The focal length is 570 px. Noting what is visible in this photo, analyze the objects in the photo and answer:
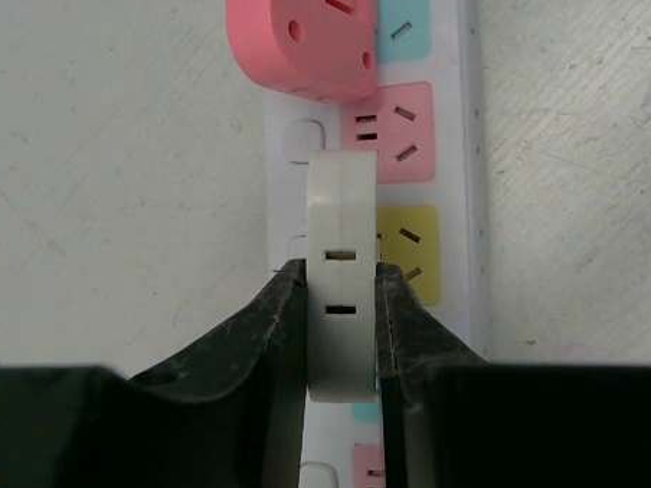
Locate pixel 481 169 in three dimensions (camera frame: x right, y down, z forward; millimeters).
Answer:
(58, -28, 204)

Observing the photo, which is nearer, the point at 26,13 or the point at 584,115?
the point at 584,115

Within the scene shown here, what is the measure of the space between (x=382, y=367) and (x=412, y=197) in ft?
0.390

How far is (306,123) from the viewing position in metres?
0.205

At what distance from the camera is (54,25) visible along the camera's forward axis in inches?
11.44

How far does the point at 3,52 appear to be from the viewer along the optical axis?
30.6 centimetres

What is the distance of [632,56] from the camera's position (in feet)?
0.612

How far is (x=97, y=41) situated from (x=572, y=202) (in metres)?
0.234

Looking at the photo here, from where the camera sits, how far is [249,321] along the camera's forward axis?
0.103m

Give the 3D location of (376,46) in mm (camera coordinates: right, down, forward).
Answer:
(18, -68, 191)

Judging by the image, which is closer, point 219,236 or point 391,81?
point 391,81

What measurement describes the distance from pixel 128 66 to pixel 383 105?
14.5 centimetres

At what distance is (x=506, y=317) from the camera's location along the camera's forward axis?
0.210 meters

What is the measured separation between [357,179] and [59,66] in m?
0.225

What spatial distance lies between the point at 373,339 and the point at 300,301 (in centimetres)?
2.4

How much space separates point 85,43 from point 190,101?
71mm

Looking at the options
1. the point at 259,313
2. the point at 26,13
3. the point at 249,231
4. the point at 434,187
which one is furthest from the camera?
the point at 26,13

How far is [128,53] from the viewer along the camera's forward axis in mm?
273

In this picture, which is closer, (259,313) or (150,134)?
(259,313)

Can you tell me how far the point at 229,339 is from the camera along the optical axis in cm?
9.5

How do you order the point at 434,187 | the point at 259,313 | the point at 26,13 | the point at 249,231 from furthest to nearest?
the point at 26,13, the point at 249,231, the point at 434,187, the point at 259,313

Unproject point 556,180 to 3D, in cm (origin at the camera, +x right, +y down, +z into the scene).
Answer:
(8.4, -2.3, 20.0)

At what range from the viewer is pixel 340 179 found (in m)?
0.133
